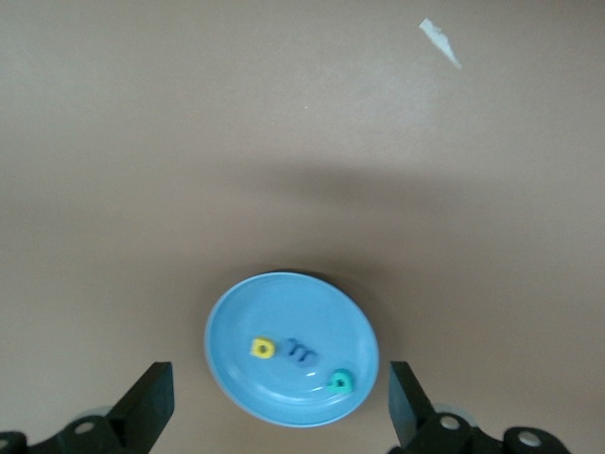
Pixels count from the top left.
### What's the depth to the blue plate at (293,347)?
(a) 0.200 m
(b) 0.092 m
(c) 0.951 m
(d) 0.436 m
d

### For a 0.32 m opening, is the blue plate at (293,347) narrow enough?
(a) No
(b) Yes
b

